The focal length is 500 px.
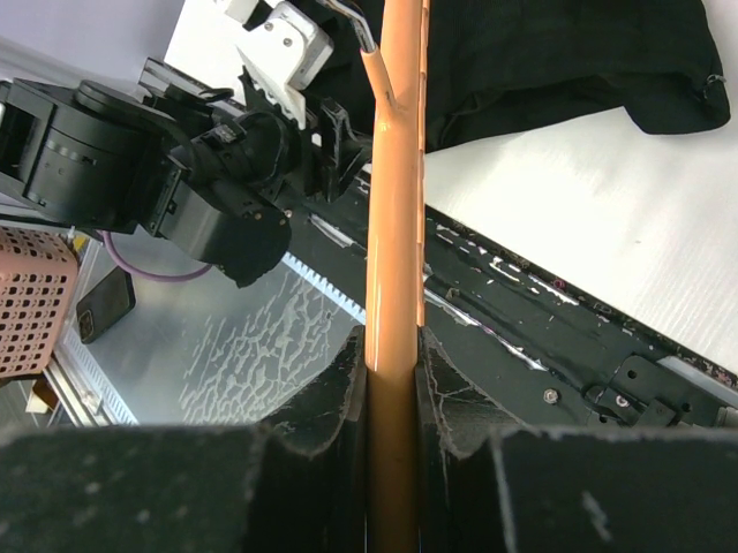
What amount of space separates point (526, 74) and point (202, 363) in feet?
1.702

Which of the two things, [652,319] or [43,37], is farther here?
[43,37]

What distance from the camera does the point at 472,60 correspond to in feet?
1.279

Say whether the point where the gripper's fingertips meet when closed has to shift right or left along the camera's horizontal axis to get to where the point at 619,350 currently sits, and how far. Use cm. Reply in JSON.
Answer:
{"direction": "right", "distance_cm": 18.3}

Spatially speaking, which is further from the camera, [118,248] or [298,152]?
[118,248]

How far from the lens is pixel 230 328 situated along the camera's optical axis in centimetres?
63.3

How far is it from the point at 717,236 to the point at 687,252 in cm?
2.1

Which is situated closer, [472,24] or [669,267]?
[669,267]

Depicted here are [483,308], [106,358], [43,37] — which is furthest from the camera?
[106,358]

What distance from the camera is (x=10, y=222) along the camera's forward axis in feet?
2.560

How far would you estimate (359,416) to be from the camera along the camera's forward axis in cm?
8.5

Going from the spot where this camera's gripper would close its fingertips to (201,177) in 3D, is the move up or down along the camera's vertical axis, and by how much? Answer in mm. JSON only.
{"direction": "up", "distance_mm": 79}

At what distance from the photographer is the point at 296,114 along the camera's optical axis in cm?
35.5

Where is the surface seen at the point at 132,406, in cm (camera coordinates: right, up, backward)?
(-34.9, -19.2, -75.5)

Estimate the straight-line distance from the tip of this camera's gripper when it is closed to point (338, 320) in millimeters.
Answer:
384

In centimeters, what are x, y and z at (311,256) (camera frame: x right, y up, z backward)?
(-6.2, 2.2, -55.9)

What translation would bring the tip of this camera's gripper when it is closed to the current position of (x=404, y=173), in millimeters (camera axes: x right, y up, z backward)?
(2, 42, 28)

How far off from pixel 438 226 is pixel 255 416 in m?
0.316

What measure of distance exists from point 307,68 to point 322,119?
0.045 meters

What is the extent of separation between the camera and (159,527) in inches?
1.23

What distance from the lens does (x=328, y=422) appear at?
0.078m

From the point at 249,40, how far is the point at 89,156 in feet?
0.408

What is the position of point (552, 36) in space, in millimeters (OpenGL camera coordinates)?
(130, 170, -344)

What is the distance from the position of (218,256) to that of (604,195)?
0.955 feet

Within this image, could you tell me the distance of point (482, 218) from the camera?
44.3 centimetres

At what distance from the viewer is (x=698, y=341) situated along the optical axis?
33.5 cm

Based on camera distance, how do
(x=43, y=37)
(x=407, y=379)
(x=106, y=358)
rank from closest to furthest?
(x=407, y=379)
(x=43, y=37)
(x=106, y=358)
